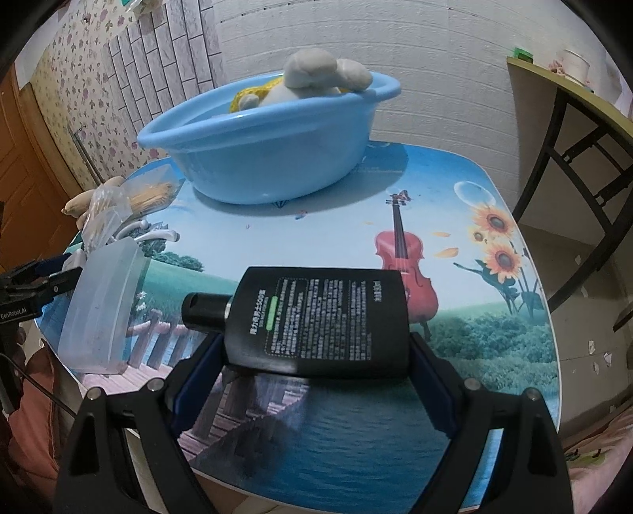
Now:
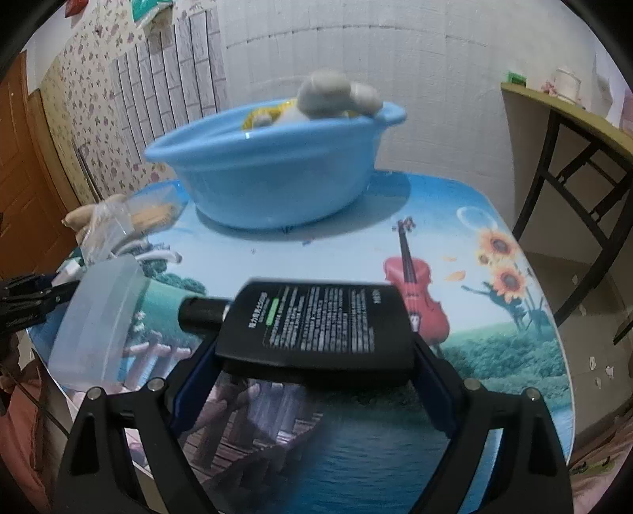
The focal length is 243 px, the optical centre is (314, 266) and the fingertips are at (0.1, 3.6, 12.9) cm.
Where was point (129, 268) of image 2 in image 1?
[129, 251]
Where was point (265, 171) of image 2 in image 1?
[256, 149]
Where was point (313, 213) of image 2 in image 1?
[307, 187]
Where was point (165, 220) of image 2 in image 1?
[162, 199]
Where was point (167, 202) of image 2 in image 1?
[164, 181]
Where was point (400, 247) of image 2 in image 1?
[394, 221]
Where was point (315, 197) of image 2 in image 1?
[307, 171]
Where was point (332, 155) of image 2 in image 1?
[322, 131]
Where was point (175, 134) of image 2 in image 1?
[167, 116]
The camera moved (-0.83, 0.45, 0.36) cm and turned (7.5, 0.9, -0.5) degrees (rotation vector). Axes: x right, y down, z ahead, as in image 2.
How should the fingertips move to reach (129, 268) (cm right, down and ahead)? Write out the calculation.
Match in image 1: (129, 251)
Lens distortion: too large to triangulate
Depth by eye: about 15.4 cm
Right of the camera: about -14.9 cm
Down from the camera: about 0.1 cm
From the fingertips = (right, down, depth) - fingertips = (-14.9, 0.1, 15.4) - (0.1, 3.6, 12.9) = (-15.0, -3.5, 2.5) cm
Would the fingertips close on that exact spot? no
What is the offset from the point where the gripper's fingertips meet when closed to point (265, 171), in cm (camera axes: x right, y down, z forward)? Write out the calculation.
Match in image 1: (256, 149)
Lens distortion: too large to triangulate
Depth by eye: about 14.7 cm
Right of the camera: about -3.1 cm
Down from the camera: about -6.2 cm
From the fingertips = (right, down, depth) - fingertips = (-3.1, -6.2, 14.7) - (0.1, 3.6, 12.9) = (-3.2, -9.8, 1.8) cm
Would the fingertips close on that exact spot? no
